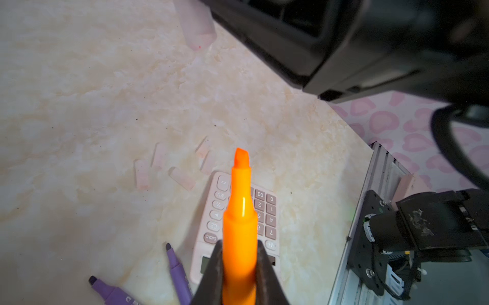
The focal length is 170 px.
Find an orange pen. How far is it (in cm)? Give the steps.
Pixel: (243, 275)
Edges: (223, 226), (257, 227)
Size in pixels = sqrt((257 - 223)^2 + (227 - 226)^2) = 34 px
Physical size: about 1.4 cm
Distance = focal length * physical size / size in pixels = 170 * 1.4 / 34 = 7.0 cm
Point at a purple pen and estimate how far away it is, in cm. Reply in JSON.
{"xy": [177, 272], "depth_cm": 19.7}
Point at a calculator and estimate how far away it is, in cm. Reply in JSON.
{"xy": [263, 198], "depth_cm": 27.8}
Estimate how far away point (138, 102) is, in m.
0.290
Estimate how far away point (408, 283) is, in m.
0.319
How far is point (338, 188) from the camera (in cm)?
38.2
